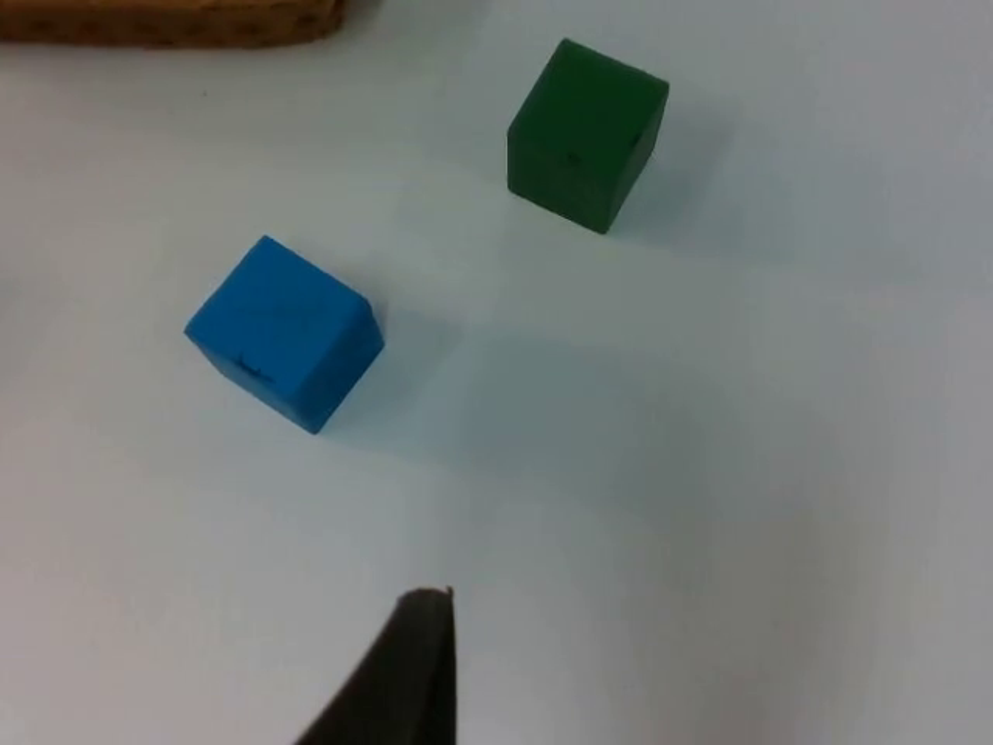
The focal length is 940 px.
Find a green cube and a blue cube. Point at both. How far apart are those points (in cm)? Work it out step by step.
Green cube: pixel (585, 134), depth ≈ 36.5 cm
Blue cube: pixel (284, 331), depth ≈ 34.5 cm
Offset in the image plane ≈ 13.6 cm
Depth offset = 36.5 − 34.5 = 2.0 cm
Straight-line distance = √(offset in the image plane² + depth offset²) = √(13.6² + 2.0²) = 13.7 cm
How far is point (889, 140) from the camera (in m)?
0.415
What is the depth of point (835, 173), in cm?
41.1
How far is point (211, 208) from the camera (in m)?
0.414
